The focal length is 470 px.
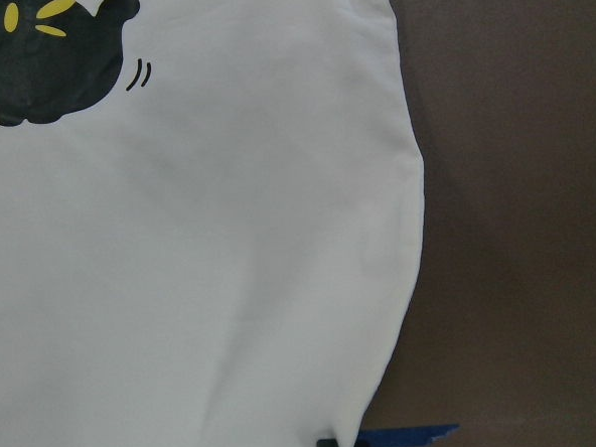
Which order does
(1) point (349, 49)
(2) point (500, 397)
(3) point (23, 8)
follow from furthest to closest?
(3) point (23, 8), (1) point (349, 49), (2) point (500, 397)

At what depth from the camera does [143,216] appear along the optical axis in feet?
0.92

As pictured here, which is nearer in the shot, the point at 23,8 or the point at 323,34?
the point at 323,34

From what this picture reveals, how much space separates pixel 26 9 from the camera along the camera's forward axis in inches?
12.04

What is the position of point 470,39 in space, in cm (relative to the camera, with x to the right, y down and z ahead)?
(9.6, -10.2, 25.6)

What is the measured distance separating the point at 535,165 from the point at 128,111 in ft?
0.78

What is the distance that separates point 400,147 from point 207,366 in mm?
161

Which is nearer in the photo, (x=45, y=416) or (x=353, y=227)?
(x=353, y=227)

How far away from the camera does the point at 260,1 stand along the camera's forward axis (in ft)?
0.91

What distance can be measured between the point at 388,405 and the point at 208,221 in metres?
0.14

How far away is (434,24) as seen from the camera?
0.26 m

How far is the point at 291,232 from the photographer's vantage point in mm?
261

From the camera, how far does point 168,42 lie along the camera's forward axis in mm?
284

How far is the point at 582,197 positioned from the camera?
0.787 ft

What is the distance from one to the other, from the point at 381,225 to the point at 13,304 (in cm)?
23.1

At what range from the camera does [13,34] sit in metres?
0.31

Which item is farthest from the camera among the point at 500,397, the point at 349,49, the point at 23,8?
the point at 23,8

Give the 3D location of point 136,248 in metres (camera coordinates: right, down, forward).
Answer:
(-0.096, 0.015, 0.279)

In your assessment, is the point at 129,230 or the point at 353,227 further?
the point at 129,230

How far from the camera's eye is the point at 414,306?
0.823 ft

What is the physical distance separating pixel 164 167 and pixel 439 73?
0.553 ft

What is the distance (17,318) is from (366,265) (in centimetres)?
21.7

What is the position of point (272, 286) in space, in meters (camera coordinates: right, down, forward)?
(-0.014, 0.035, 0.257)
